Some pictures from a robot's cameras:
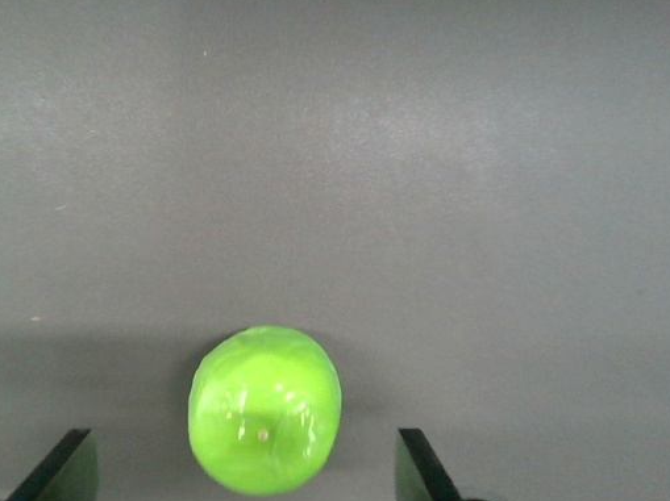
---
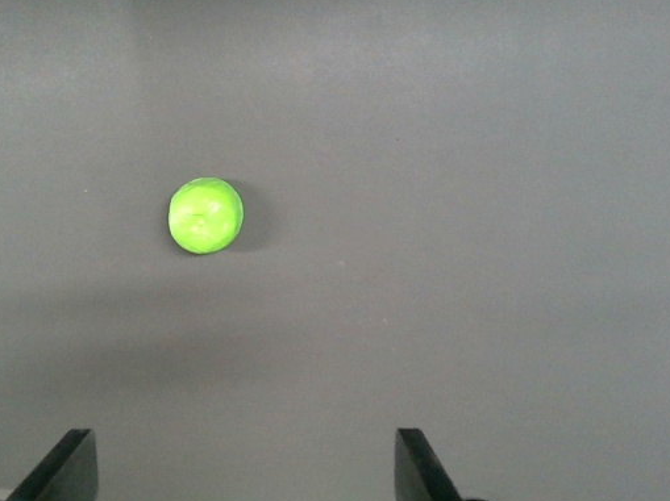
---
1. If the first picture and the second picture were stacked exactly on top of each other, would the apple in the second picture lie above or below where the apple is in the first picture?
above
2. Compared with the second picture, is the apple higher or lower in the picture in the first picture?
lower
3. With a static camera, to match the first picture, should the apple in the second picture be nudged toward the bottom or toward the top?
toward the bottom
